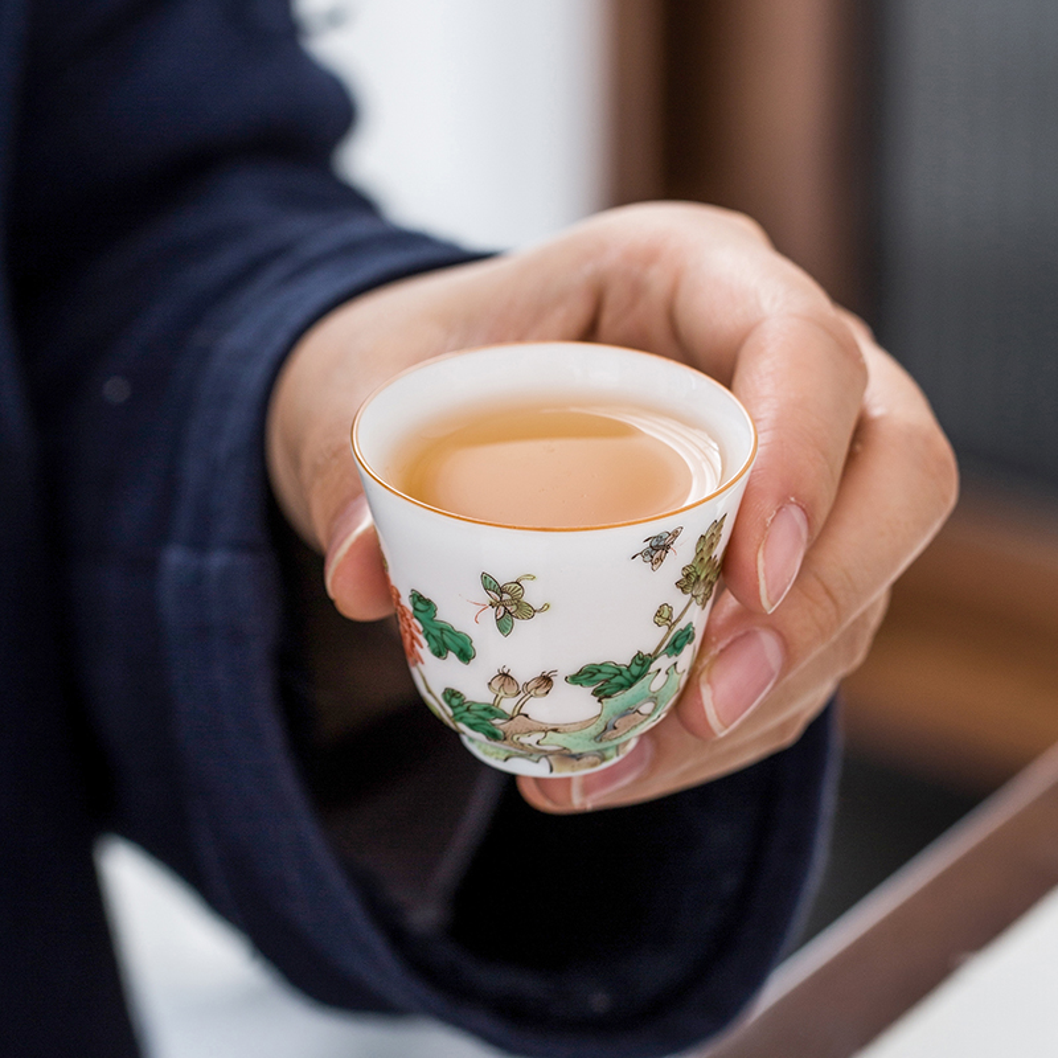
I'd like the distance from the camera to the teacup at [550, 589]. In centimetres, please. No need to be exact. 26 cm.
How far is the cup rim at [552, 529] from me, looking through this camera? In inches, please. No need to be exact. 10 in.
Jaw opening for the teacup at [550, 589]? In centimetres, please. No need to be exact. 7 cm.
